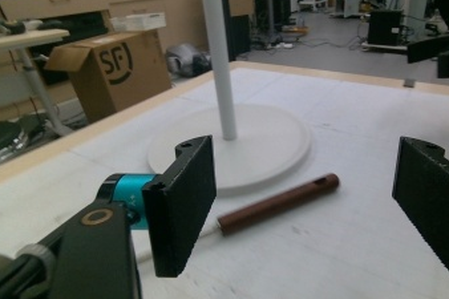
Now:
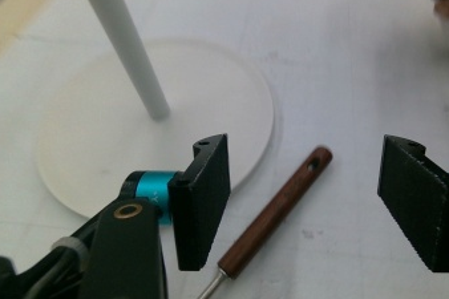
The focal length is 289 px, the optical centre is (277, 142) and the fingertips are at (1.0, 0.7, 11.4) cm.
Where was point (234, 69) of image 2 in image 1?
[291, 124]
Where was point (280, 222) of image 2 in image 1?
[277, 215]
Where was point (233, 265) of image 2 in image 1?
[228, 220]
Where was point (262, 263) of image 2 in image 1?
[251, 236]
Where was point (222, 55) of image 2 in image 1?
[287, 116]
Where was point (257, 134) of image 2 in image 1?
[287, 160]
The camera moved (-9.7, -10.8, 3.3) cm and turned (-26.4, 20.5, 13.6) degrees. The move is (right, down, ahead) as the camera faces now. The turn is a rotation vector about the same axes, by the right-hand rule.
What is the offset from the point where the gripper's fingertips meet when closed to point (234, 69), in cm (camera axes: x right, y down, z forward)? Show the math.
Same point in image 1: (291, 124)
Lens distortion: small
Corrected for the turn = (291, 124) rotated by (26.4, -20.5, -13.6) degrees = (153, -20)
Parallax in y = -20 - 69 = -89 px
Pixels from centre = -20 - 142 = -162 px
Depth = (focal length * move down - pixels from centre * move ahead) / parallax = (289 * (-10.8) - (-162) * 3.3) / (-89) = (-3121.2 - (-534.6)) / (-89) = -2586.6 / (-89) = 29.1 cm
Right of the camera = (x - centre x) * depth / focal length = (234 - 277) * 29.1 / 289 = -4.3 cm
Down from the camera = (y - centre y) * depth / focal length = (69 - 142) * 29.1 / 289 = -7.4 cm
From the fingertips = (right, down, depth) - fingertips = (-4.3, -7.4, 29.1) - (1.0, 0.7, 11.4) = (-5.3, -8.1, 17.7) cm
Between the fingers? no
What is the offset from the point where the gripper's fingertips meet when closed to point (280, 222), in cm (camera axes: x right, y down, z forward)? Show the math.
Same point in image 1: (277, 215)
Lens distortion: small
Corrected for the turn = (277, 215) rotated by (26.4, -20.5, -13.6) degrees = (171, 91)
Parallax in y = 91 - 222 = -131 px
Pixels from centre = 91 - 142 = -51 px
Depth = (focal length * move down - pixels from centre * move ahead) / parallax = (289 * (-10.8) - (-51) * 3.3) / (-131) = (-3121.2 - (-168.3)) / (-131) = -2952.9 / (-131) = 22.5 cm
Right of the camera = (x - centre x) * depth / focal length = (280 - 277) * 22.5 / 289 = 0.2 cm
Down from the camera = (y - centre y) * depth / focal length = (222 - 142) * 22.5 / 289 = 6.2 cm
From the fingertips = (right, down, depth) - fingertips = (0.2, 6.2, 22.5) - (1.0, 0.7, 11.4) = (-0.8, 5.5, 11.1) cm
Between the fingers? no
